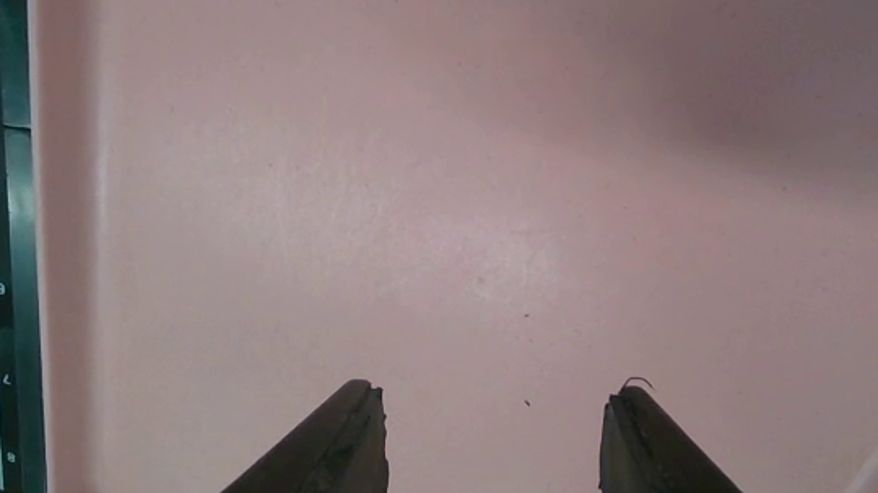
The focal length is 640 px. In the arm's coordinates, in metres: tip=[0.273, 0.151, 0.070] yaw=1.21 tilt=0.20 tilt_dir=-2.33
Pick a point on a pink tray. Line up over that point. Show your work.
Pink tray: pixel (493, 113)
Where the gripper would land: (545, 253)
Gap right in the image ≈ -0.012 m
Gap up in the image ≈ 0.033 m
Image right, in the arm's axes = (cos(yaw), sin(yaw)) = (cos(1.21), sin(1.21)) = (0.353, 0.936)
Image up, in the arm's axes = (-sin(yaw), cos(yaw)) = (-0.936, 0.353)
Move = gap right × image right + gap up × image up = -0.012 × (0.353, 0.936) + 0.033 × (-0.936, 0.353) = (-0.035, 0.000) m
Target = tip + move = (0.273, 0.151) + (-0.035, 0.000) = (0.238, 0.151) m
Length of the move = √((-0.035)² + 0.000²) = 0.035 m
Lined up to begin with (within 0.02 m)? 0.035 ≥ 0.02, so no
